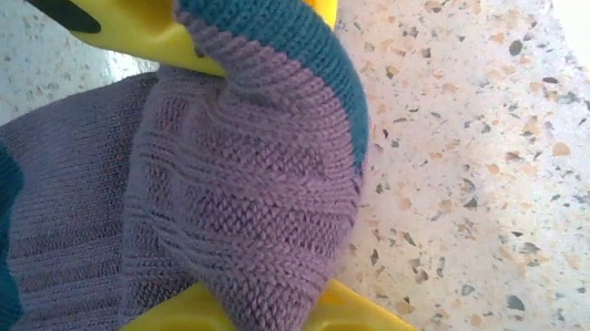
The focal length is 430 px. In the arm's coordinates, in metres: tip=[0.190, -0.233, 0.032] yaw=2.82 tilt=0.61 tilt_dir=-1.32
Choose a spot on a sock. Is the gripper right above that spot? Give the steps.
Sock: pixel (17, 279)
Where the gripper would land: (302, 277)
Error right in the image ~ -0.082 m
Error up in the image ~ -0.004 m
Image right, in the arm's axes = (cos(yaw), sin(yaw)) = (cos(2.82), sin(2.82)) = (-0.949, 0.316)
Image up, in the arm's axes = (-sin(yaw), cos(yaw)) = (-0.316, -0.949)
Move = error right * image right + error up * image up = -0.082 * (-0.949, 0.316) + (-0.004) * (-0.316, -0.949) = (0.079, -0.022) m
Goal = tip + move = (0.190, -0.233) + (0.079, -0.022) = (0.269, -0.255) m
Distance to move = sqrt(0.079**2 + (-0.022)**2) = 0.082 m
Lined up (within 0.02 m)? 0.082 >= 0.02, so no
